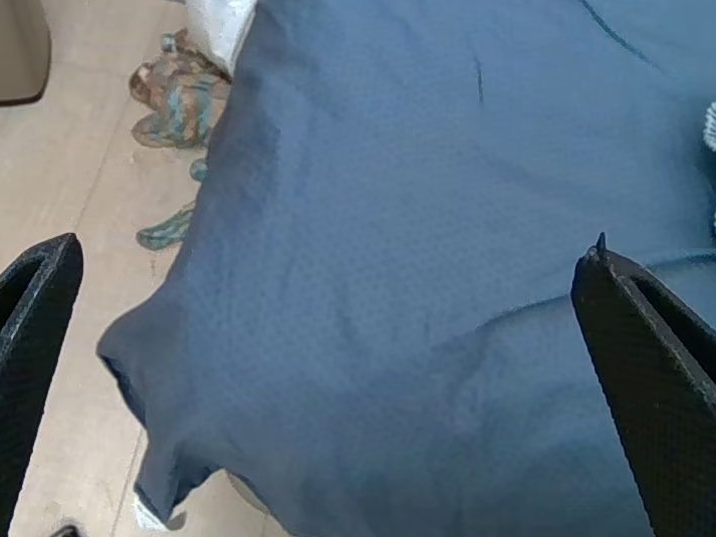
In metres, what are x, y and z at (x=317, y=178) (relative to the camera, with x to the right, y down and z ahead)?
(-0.027, -0.057, 0.413)

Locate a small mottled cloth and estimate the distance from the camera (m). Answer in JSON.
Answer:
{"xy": [176, 101], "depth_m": 1.189}

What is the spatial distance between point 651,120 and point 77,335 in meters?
0.840

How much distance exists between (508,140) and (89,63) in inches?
41.07

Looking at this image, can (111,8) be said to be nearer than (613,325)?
No

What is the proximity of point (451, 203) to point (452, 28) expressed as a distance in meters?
0.167

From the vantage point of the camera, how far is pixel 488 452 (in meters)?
0.393

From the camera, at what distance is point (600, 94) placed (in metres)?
0.522

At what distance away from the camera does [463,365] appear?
1.277ft

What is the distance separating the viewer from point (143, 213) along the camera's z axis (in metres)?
1.110

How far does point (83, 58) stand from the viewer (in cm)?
123.8

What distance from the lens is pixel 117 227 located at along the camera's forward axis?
1.088 metres

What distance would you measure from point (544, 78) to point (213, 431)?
355 millimetres

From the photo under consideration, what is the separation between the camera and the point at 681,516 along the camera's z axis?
97 millimetres

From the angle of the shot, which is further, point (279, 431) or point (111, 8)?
point (111, 8)

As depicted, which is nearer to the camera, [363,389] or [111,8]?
[363,389]

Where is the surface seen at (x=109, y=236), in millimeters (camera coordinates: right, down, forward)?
(-427, -56, 1076)

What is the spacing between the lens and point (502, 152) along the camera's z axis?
0.462m
